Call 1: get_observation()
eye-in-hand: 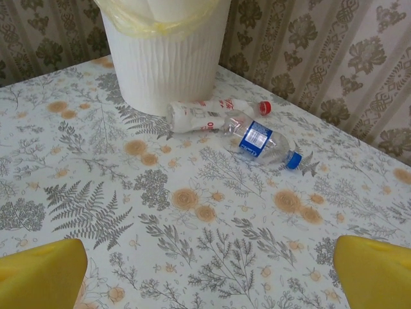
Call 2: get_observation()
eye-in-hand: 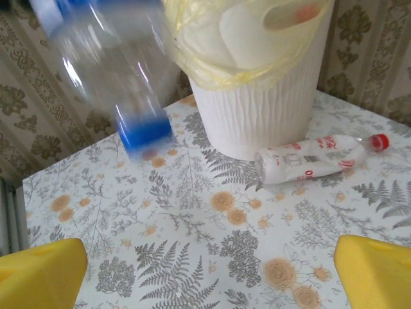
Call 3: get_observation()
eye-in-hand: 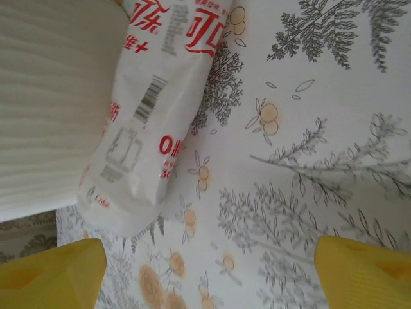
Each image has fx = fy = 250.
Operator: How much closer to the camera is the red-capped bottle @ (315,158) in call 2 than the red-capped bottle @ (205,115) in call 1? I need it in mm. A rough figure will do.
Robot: 71 mm
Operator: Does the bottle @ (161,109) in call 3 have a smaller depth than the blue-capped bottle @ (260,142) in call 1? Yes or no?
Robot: Yes
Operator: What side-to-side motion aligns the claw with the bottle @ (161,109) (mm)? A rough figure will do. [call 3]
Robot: Left: 29 mm
